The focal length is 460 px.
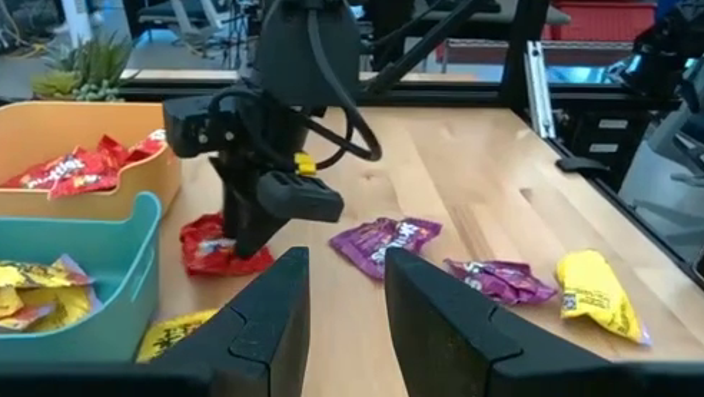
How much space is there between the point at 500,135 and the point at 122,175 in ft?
1.66

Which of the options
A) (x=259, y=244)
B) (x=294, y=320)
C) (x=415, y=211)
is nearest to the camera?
(x=294, y=320)

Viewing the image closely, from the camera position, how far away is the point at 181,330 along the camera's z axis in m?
0.32

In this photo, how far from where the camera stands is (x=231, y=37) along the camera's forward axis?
3.21m

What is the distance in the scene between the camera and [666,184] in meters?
1.88

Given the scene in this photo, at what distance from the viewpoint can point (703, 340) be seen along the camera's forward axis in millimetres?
366

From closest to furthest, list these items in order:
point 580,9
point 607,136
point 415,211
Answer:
point 415,211 < point 607,136 < point 580,9

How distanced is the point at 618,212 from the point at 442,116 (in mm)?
289

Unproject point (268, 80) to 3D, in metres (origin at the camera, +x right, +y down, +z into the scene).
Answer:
(-0.048, -0.068, 0.262)

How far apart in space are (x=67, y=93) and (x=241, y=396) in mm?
627

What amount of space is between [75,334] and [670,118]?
1.99m

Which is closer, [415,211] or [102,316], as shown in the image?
[102,316]

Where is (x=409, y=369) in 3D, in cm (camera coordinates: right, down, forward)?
(1.1, 3.2, 9.0)

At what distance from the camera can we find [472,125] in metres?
0.70

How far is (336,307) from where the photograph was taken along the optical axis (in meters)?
0.36

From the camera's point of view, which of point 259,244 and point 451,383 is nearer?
point 451,383

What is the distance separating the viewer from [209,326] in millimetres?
65

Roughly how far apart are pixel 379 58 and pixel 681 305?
763 mm

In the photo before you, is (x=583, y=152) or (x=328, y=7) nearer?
(x=328, y=7)

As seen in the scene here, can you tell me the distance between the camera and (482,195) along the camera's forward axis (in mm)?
524

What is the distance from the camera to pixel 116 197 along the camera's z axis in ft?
1.25

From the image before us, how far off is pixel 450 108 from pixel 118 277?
1.843 feet

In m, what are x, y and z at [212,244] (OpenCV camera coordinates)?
(-0.118, 0.039, 0.384)
